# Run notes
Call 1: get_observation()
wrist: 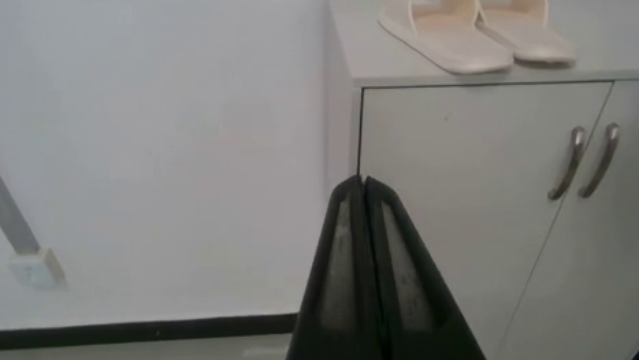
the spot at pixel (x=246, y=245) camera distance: 71.0 cm
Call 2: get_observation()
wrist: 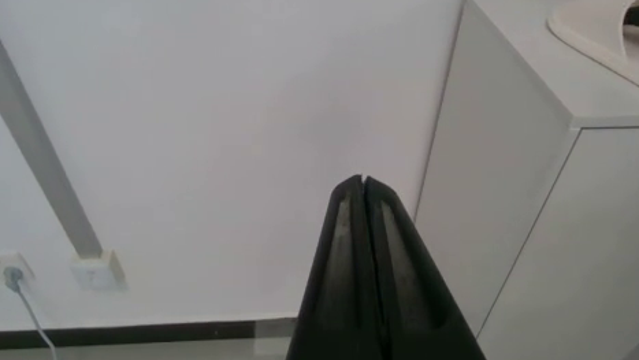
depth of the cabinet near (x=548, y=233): 32.1 cm
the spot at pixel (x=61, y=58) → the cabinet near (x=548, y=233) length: 47.2 cm
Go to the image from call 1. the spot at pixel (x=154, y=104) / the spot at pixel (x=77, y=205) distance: 20.6 cm
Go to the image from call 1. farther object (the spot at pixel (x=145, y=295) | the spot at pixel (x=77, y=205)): The spot at pixel (x=145, y=295)
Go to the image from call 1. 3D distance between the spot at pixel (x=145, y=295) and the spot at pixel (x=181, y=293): 6.0 cm
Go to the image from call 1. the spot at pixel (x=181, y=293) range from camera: 76.0 cm
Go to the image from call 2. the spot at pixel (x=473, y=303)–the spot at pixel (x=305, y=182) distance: 25.4 cm
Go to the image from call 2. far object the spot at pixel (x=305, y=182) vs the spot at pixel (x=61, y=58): The spot at pixel (x=305, y=182)
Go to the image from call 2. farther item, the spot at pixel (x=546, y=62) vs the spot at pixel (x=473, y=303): The spot at pixel (x=473, y=303)
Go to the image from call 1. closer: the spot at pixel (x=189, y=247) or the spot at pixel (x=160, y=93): The spot at pixel (x=160, y=93)
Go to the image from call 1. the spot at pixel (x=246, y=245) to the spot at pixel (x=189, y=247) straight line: 9.0 cm
